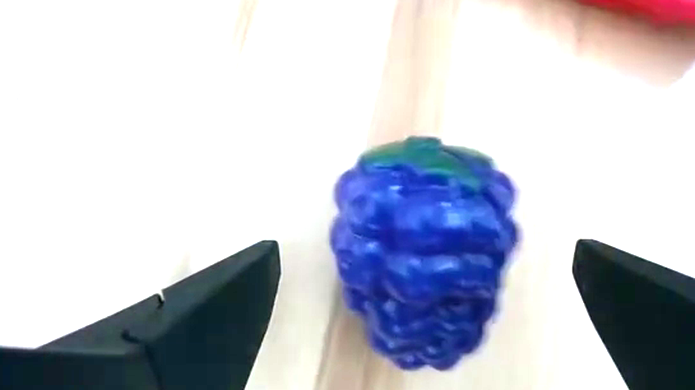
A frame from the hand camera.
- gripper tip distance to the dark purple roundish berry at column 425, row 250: 2 centimetres
